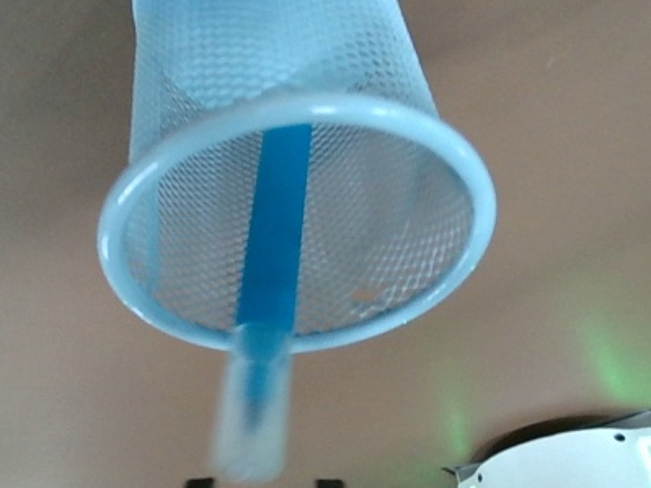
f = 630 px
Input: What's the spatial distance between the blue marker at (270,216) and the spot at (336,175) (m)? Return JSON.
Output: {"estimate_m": 0.057}
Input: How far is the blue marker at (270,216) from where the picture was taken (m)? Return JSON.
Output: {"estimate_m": 0.150}
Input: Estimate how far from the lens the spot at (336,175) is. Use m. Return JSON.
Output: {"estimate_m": 0.203}
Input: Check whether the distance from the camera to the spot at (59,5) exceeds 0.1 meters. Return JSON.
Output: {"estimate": true}
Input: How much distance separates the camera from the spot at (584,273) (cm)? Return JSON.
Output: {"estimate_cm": 34.4}
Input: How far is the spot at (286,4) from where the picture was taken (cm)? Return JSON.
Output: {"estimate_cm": 13.6}
